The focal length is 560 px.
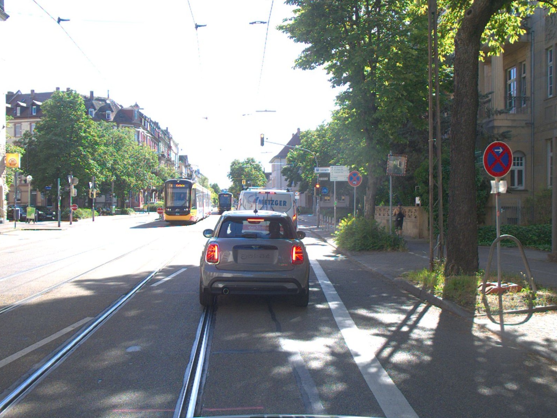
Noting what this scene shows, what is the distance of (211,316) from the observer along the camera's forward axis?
797 centimetres

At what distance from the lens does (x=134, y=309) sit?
8322mm

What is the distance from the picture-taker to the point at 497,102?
90.4 ft

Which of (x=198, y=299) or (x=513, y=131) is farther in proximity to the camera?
(x=513, y=131)

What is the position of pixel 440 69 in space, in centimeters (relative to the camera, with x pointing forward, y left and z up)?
(1240, -356, 290)

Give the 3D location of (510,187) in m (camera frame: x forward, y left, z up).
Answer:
(26.12, -10.67, 0.92)

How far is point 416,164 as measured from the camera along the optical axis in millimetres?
24900

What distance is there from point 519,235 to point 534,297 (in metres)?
13.2

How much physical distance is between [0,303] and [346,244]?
13977mm

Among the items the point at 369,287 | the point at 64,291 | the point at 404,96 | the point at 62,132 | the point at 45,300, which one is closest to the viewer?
the point at 45,300

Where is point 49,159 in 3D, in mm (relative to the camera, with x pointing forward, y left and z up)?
(61872, 25428, 5224)

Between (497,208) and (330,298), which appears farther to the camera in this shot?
(497,208)

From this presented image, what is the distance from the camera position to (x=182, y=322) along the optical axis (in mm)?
7468

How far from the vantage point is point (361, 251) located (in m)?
19.7

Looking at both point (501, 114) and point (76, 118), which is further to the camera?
point (76, 118)

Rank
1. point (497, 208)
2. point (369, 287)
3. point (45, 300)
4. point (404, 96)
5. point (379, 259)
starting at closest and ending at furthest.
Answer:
1. point (45, 300)
2. point (369, 287)
3. point (379, 259)
4. point (404, 96)
5. point (497, 208)

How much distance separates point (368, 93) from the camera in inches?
798

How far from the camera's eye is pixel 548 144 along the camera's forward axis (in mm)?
26501

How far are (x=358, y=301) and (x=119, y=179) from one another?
240 feet

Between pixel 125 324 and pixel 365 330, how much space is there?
3.10 m

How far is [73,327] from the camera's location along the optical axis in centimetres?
706

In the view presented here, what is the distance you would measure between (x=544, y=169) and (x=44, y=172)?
165 feet

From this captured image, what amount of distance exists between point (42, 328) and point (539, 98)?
2605 centimetres
